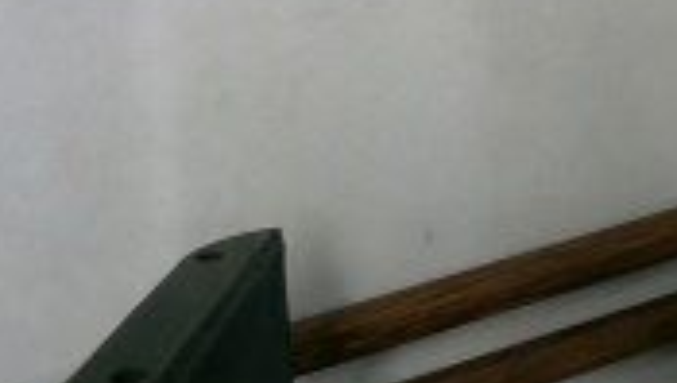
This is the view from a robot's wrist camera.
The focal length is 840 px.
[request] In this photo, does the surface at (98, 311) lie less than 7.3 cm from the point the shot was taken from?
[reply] no
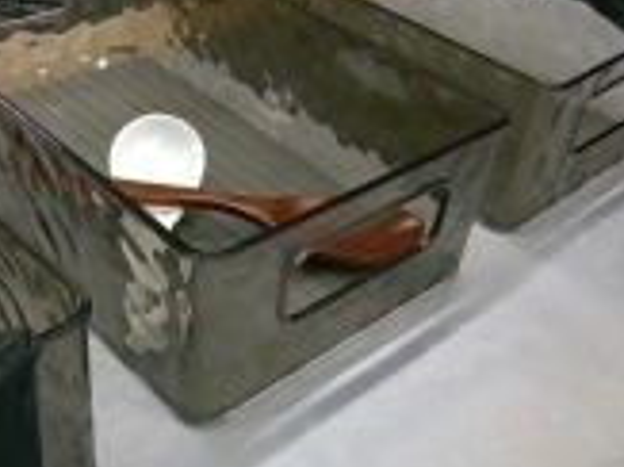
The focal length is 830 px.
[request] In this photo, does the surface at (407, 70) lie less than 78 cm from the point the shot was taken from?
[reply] yes
